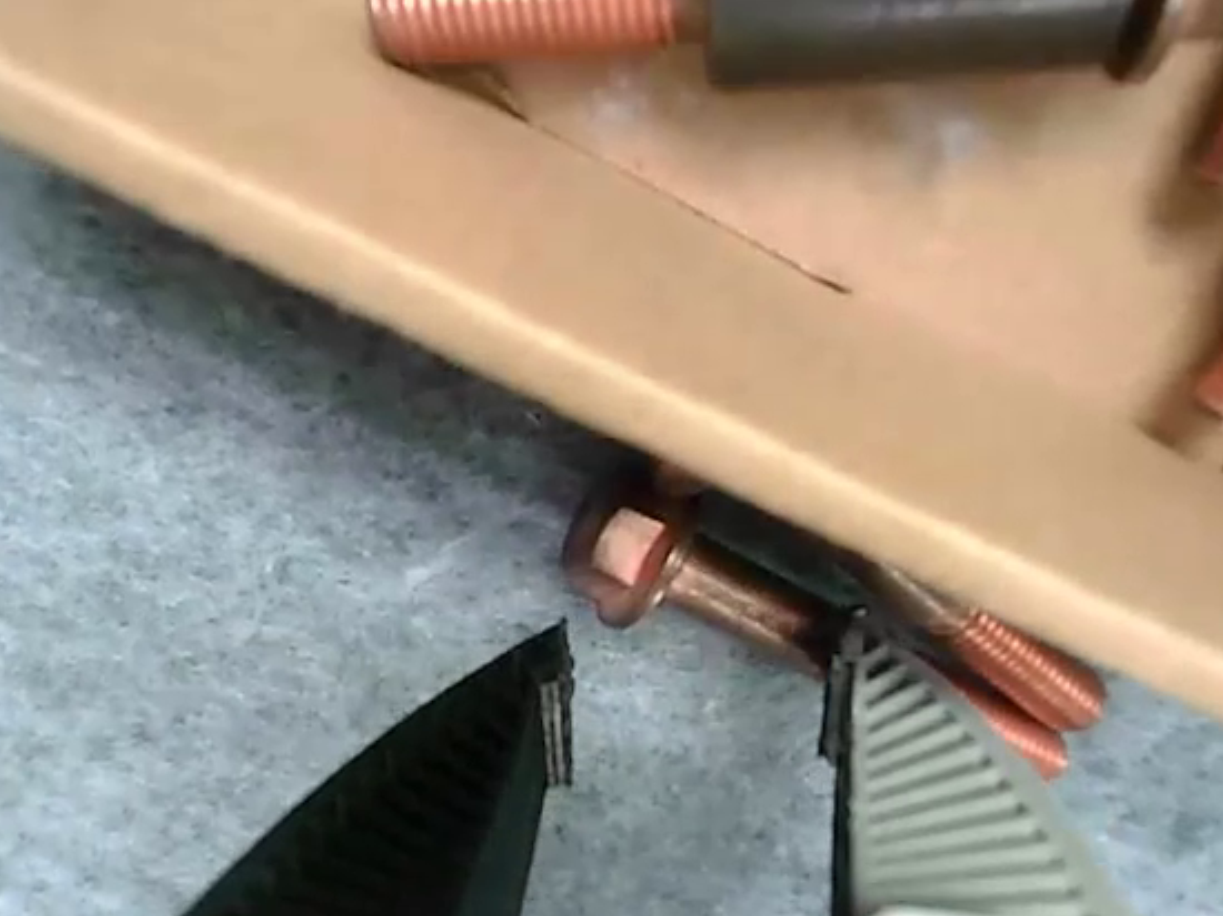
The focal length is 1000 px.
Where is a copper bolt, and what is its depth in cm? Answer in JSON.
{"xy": [1055, 688], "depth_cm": 11.0}
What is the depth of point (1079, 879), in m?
0.08
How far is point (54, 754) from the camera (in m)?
0.14
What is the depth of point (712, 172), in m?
0.09
